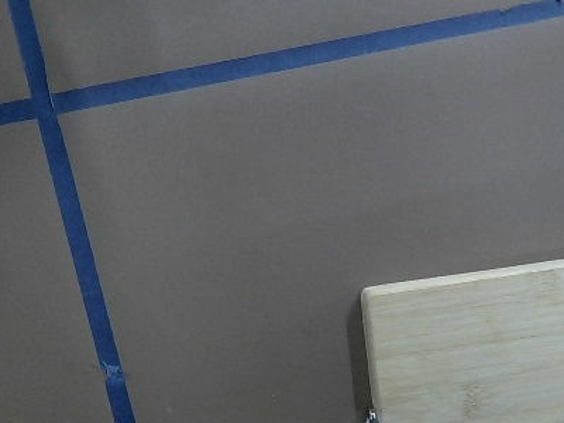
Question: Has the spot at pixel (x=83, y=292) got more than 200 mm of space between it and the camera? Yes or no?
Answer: Yes.

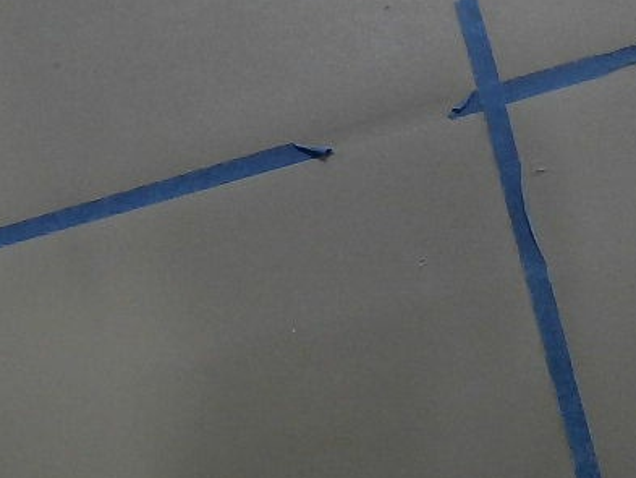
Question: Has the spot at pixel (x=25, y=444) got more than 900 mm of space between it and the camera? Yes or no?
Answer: No.

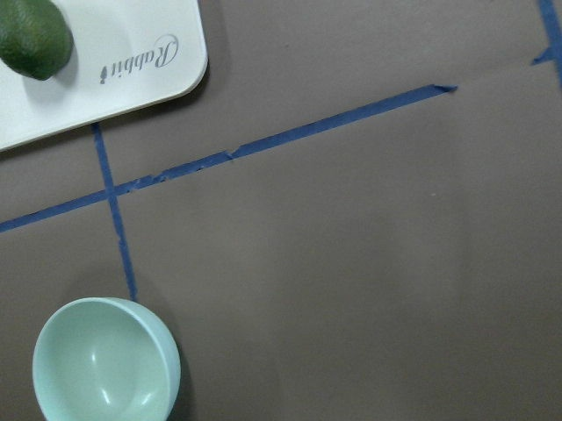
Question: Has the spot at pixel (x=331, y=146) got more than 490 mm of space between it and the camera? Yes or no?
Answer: No.

